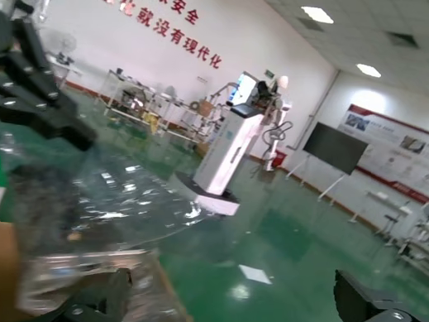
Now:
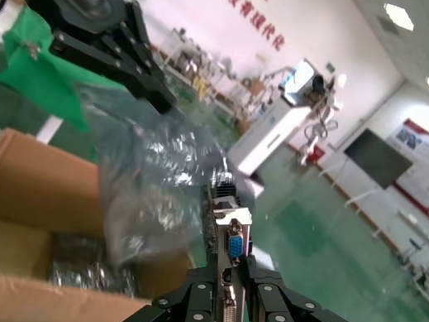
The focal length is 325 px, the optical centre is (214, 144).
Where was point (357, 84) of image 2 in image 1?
[297, 84]
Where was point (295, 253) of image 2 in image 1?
[286, 260]
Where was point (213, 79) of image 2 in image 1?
[161, 111]
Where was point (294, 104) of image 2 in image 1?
[246, 114]
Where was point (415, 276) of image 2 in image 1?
[400, 249]
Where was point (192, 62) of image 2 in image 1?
[136, 99]
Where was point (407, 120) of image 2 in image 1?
[351, 106]
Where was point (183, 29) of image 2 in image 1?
[119, 69]
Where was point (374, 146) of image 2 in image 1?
[328, 137]
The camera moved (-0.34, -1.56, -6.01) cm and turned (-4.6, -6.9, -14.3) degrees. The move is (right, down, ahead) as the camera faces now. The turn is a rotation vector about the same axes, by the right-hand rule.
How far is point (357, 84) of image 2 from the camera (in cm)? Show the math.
Match in image 1: (297, 84)
Lens distortion: small
Without the rotation = (297, 84) rotated by (4.6, 6.9, 14.3) degrees = (358, 83)
Parallax in x = 358 - 357 = 1 px, too small to triangulate
Estimated depth ≈ 731.3 cm
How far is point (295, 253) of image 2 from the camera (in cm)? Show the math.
Match in image 1: (286, 260)
Lens distortion: small
Without the rotation = (286, 260) rotated by (4.6, 6.9, 14.3) degrees = (297, 253)
Parallax in x = 297 - 295 = 2 px, too small to triangulate
Estimated depth ≈ 321.0 cm
